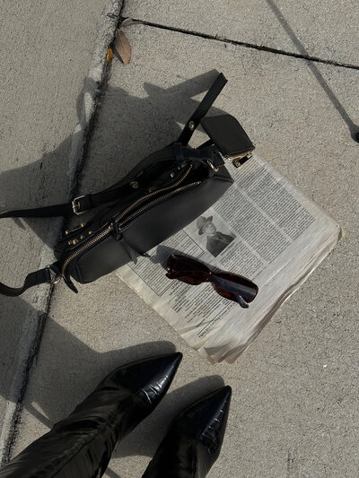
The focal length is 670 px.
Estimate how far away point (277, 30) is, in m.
1.062
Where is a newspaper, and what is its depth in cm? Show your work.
Pixel: (242, 248)
Opposite edges: (170, 324), (307, 198)
Size in the image = √((307 − 170)² + (324 − 198)²) = 186 px
Physical size ≈ 28.9 cm
Distance = focal length × physical size ÷ size in the image = 670 × 28.9 ÷ 186 = 104.1 cm
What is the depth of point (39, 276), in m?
0.945
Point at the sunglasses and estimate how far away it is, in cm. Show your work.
Pixel: (215, 278)
Opposite edges: (167, 262), (255, 295)
Size in the image = √((255 − 167)² + (295 − 262)²) = 94 px
Physical size ≈ 14.3 cm
Distance = focal length × physical size ÷ size in the image = 670 × 14.3 ÷ 94 = 101.9 cm
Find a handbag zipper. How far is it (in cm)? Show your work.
Pixel: (131, 216)
Opposite edges: (61, 272), (192, 166)
Size in the image = √((192 − 61)² + (272 − 166)²) = 169 px
Physical size ≈ 23.0 cm
Distance = focal length × physical size ÷ size in the image = 670 × 23.0 ÷ 169 = 91.2 cm
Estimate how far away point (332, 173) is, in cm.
105.1
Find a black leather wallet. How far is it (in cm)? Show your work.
Pixel: (229, 137)
Opposite edges: (209, 117), (248, 159)
Size in the image = √((248 − 209)² + (159 − 117)²) = 57 px
Physical size ≈ 8.3 cm
Distance = focal length × physical size ÷ size in the image = 670 × 8.3 ÷ 57 = 97.6 cm
